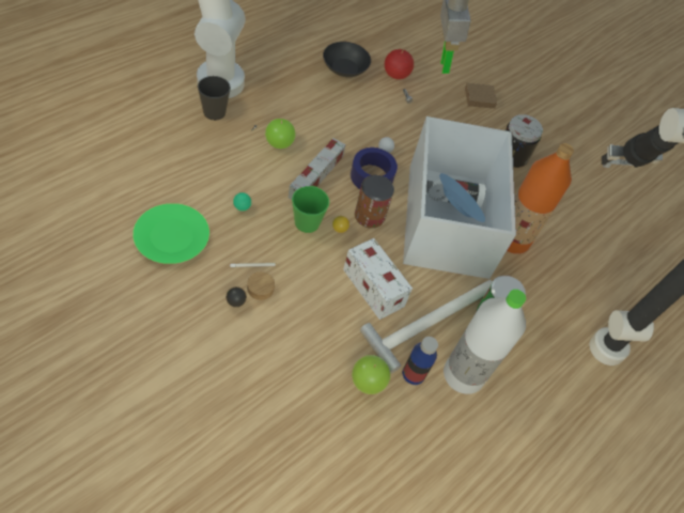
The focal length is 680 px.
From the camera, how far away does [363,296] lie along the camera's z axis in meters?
1.465

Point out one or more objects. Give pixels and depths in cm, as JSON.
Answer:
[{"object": "ball", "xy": [242, 201], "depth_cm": 152.1}, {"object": "cylinder", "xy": [261, 285], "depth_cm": 142.4}, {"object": "box", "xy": [319, 167], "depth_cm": 160.0}, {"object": "cup", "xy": [311, 205], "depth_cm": 155.7}]

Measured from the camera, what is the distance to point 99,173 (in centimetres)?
155.7

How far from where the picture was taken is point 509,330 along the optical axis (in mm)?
1176

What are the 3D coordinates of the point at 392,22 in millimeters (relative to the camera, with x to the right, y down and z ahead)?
(150, -692, 2021)

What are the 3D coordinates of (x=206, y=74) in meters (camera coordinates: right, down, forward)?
(-0.345, -0.465, 1.738)

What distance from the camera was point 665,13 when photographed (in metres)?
2.254

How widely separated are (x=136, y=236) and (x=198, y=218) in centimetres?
13.9

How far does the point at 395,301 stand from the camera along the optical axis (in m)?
1.415

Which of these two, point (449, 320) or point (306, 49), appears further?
point (306, 49)

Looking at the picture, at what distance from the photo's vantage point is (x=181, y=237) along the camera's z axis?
1486mm

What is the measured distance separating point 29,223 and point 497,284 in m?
0.997

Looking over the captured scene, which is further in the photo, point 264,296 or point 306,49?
point 306,49

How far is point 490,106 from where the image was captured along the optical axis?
186.3 centimetres

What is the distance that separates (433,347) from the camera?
1.270m

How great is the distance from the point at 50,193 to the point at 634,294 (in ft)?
4.401

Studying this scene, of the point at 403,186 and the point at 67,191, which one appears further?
the point at 403,186

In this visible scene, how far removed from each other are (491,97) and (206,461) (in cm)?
121.2
